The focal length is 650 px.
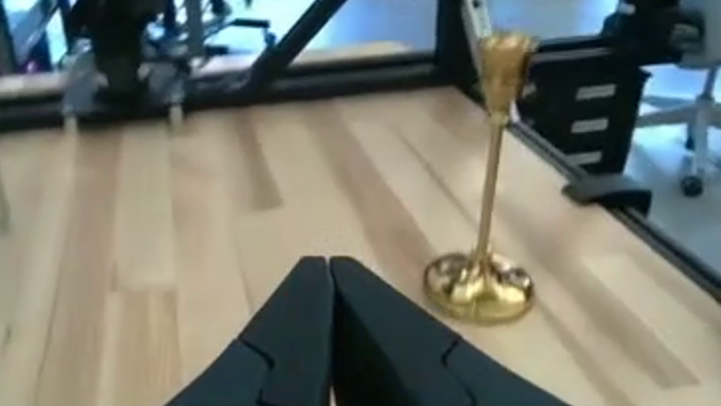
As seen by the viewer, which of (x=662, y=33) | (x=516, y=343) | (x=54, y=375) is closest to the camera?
(x=54, y=375)

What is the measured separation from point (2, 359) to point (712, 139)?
2808 millimetres

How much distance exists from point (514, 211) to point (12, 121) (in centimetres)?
50.7

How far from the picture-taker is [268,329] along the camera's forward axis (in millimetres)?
78

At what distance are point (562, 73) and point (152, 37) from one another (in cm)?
46.7

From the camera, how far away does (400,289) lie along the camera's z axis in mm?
428

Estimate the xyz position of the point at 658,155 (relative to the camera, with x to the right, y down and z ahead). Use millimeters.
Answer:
(1091, -182, 2556)

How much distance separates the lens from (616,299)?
0.42 meters

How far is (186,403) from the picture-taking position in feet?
0.20

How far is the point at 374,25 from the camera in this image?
3578 mm

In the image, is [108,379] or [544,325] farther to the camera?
[544,325]

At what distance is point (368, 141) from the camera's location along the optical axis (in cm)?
62.5

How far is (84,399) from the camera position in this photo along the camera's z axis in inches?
13.16

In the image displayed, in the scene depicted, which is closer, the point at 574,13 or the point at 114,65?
the point at 114,65

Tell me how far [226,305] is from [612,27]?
25.15 inches

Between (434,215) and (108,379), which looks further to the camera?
(434,215)

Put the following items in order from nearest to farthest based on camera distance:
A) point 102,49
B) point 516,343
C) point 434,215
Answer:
point 516,343
point 434,215
point 102,49

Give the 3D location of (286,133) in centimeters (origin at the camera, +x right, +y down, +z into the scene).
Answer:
(-7.6, -7.0, 64.4)

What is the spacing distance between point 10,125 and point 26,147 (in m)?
0.05

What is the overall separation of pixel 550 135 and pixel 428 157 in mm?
274

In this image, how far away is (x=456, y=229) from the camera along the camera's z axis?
1.611ft

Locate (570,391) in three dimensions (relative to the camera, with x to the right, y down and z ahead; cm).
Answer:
(10.7, 9.7, 35.6)

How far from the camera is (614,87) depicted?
0.81 metres
